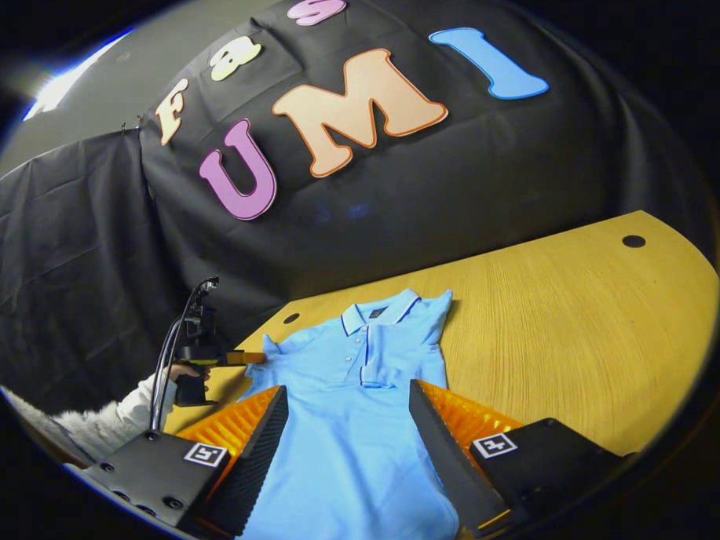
10 inches — is the spot at pixel (219, 144) closer than that to the camera? Yes or no?
No
What's the distance from my viewpoint to the spot at pixel (475, 155) (inches)?
17.6 inches
Roughly how far is the shirt at (313, 358) from the spot at pixel (409, 454) in the actual scene (inches)?
10.8 inches
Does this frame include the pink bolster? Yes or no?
No
